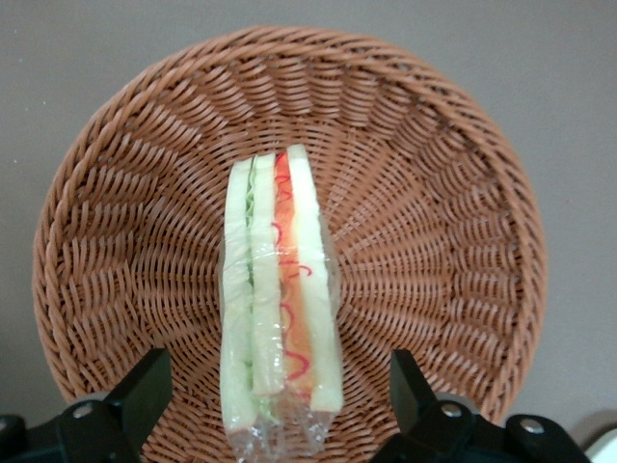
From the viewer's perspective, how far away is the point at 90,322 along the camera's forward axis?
0.750 ft

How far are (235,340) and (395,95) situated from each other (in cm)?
15.5

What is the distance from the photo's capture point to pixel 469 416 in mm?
102

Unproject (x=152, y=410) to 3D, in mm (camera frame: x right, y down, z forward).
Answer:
(-56, 62, 132)

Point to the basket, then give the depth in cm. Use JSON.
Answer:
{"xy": [434, 193], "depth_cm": 24.7}

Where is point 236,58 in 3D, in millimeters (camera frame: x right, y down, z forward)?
(-39, -94, 196)

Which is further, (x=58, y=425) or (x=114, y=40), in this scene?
(x=114, y=40)

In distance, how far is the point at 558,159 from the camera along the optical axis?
26.7 cm

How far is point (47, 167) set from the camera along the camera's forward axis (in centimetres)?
25.3

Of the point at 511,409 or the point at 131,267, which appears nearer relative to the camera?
the point at 131,267

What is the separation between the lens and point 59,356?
216 mm

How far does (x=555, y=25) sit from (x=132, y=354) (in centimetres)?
36.3

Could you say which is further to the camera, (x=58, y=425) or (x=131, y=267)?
(x=131, y=267)

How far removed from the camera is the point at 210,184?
244mm

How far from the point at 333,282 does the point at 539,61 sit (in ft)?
0.725

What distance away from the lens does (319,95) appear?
0.222m

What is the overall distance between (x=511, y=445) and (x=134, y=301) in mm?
233

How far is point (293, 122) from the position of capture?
9.45 inches
